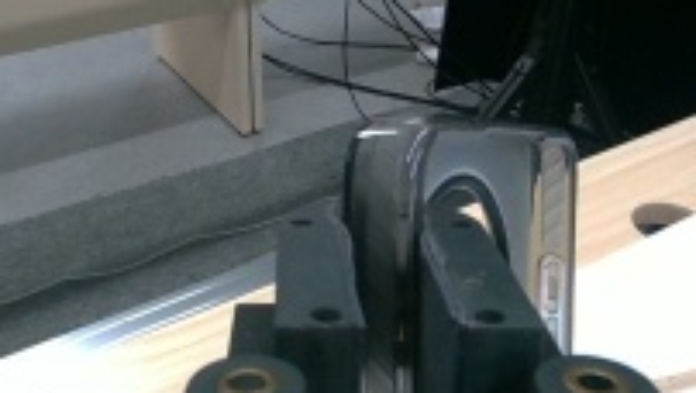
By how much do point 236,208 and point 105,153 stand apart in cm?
39.2

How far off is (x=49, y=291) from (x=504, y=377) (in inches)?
55.50

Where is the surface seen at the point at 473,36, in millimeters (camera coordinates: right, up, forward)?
(258, 331, 1571)

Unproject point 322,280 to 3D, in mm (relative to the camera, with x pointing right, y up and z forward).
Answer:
(-3, -10, 88)

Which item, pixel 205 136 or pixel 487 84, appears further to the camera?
pixel 205 136

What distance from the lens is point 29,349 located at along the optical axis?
3.927ft

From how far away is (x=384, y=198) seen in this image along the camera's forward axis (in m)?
0.108

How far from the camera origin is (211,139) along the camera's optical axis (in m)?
1.807

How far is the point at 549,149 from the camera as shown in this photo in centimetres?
12.3

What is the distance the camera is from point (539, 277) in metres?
0.123

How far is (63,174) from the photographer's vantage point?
166.7cm

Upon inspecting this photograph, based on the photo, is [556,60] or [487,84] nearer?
[556,60]

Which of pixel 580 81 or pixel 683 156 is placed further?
pixel 580 81

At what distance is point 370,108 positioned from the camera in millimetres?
1945

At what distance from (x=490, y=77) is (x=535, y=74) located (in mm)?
128

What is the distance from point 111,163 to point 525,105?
928mm

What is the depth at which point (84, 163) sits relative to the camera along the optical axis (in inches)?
67.12
